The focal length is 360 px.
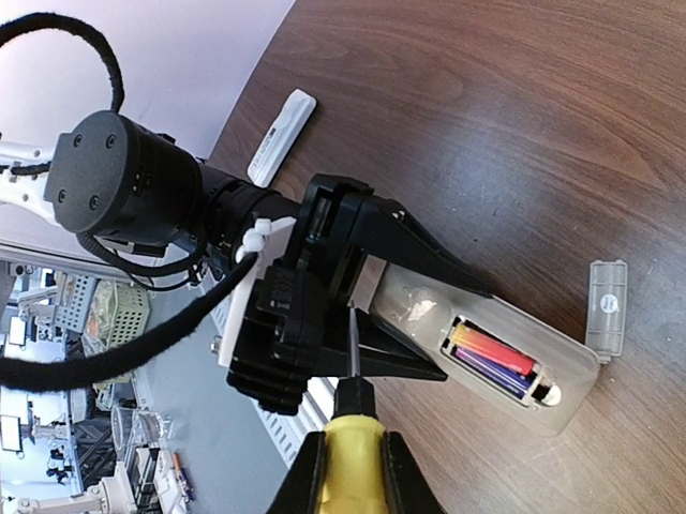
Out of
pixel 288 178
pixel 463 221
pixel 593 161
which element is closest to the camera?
pixel 593 161

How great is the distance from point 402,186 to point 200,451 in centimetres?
49.0

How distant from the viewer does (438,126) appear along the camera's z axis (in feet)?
0.952

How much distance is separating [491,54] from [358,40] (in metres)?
0.190

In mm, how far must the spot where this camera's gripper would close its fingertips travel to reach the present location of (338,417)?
11

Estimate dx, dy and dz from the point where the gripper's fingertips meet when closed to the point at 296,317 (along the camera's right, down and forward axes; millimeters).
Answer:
(-16, -37, 10)

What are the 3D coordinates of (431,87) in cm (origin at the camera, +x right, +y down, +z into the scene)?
(7.6, -15.3, 30.3)

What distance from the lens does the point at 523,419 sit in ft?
0.502

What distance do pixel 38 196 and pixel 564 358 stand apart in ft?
1.106

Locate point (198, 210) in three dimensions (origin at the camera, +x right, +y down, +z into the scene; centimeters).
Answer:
(-8.2, -2.5, 18.9)

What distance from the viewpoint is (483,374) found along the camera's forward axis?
0.166m

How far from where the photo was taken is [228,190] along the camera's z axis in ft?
0.651

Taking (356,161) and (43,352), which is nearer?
(356,161)

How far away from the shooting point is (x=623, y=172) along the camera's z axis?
0.598 ft

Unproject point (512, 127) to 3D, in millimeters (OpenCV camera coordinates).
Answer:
(123, -95, 243)

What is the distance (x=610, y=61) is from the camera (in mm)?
190

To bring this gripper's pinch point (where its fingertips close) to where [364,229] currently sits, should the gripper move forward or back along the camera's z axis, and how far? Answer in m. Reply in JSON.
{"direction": "forward", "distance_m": 0.069}

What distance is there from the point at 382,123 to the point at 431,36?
4.15 inches

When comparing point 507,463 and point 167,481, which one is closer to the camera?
point 507,463

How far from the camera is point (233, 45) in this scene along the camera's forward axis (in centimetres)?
55.8

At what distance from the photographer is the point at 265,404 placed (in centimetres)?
10.3

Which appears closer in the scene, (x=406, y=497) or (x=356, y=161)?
(x=406, y=497)

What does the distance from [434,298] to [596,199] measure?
0.422 feet

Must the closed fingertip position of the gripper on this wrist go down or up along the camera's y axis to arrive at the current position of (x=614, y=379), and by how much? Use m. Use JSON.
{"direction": "down", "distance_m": 0.020}

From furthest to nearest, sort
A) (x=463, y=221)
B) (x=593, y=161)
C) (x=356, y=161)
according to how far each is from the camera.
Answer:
(x=356, y=161), (x=463, y=221), (x=593, y=161)

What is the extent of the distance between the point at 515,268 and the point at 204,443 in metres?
0.499

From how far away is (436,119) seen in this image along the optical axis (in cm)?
29.3
